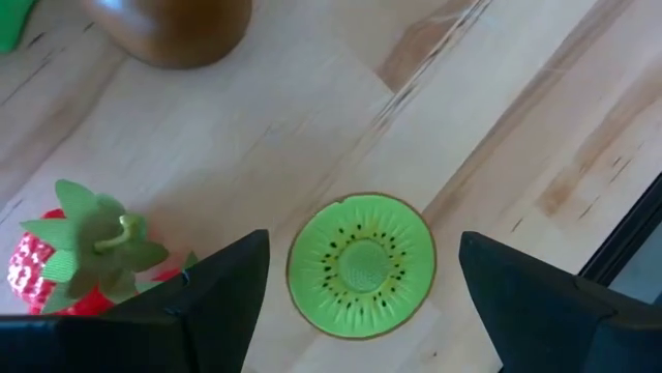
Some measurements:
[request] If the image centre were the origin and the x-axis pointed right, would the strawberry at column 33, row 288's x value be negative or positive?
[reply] negative
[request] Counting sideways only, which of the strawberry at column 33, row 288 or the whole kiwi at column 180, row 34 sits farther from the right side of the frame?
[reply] the strawberry
